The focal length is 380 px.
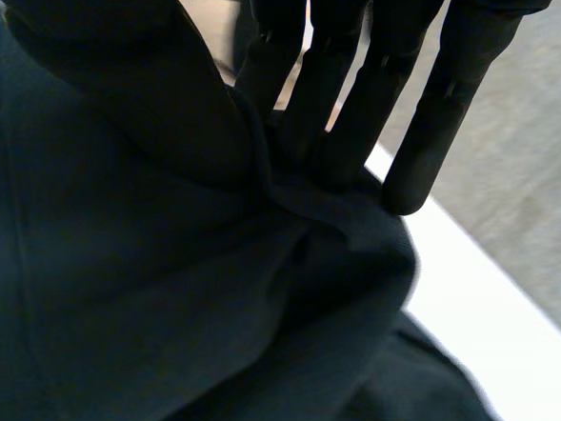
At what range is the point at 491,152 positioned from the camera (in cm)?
67.2

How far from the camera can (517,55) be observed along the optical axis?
63.6 cm

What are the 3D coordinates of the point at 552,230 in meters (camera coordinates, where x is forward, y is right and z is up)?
(0.601, 0.445, -0.034)

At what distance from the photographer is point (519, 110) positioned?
0.63 m

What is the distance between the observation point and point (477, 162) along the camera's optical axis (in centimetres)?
69.2

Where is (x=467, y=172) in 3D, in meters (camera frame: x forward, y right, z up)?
(0.708, 0.357, 0.072)

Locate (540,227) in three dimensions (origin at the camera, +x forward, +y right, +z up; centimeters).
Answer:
(61.4, 43.3, -2.8)

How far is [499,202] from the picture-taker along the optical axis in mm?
663

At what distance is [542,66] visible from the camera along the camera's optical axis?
606mm

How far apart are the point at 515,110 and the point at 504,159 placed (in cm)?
8.7

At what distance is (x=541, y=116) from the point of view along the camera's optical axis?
23.97 inches

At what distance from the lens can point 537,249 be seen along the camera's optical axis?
61.9 cm

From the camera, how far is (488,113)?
26.61 inches
